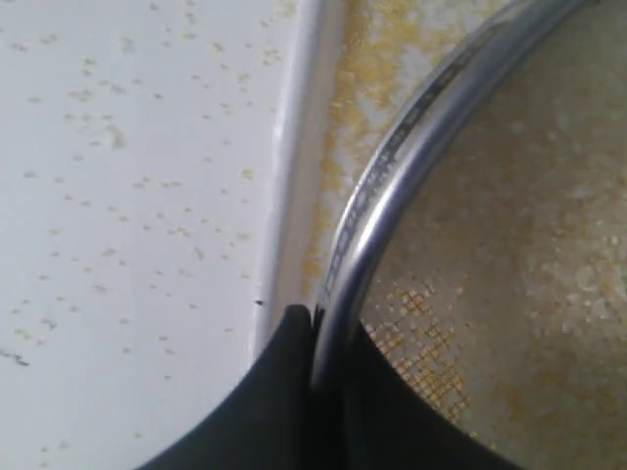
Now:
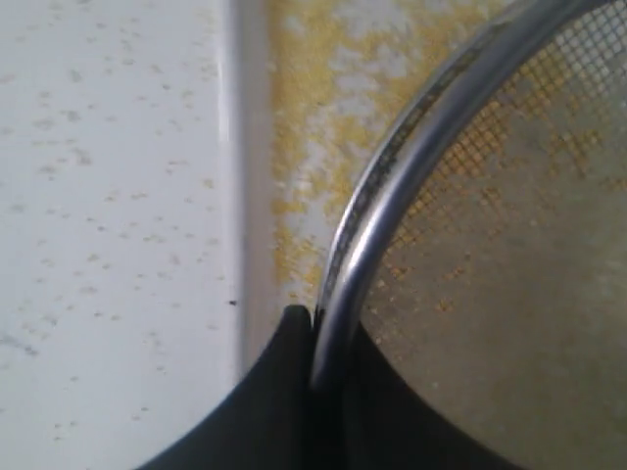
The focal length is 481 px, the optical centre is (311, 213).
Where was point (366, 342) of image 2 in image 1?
on the gripper
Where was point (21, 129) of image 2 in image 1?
out of view
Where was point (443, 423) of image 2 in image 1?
on the gripper
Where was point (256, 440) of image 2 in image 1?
on the gripper
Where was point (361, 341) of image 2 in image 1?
on the gripper
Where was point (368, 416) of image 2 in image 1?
on the gripper
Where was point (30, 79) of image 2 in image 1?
out of view
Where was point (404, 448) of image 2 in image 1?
on the gripper
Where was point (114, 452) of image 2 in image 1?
out of view
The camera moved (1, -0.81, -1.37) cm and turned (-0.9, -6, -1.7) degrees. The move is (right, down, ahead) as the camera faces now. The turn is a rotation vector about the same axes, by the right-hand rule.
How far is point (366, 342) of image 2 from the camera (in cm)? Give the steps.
Match in image 1: it moves with the camera, so can't triangulate
Estimated depth ≈ 9.6 cm
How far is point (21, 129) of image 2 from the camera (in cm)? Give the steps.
Match in image 1: out of view, so can't triangulate
Estimated depth ≈ 17.6 cm
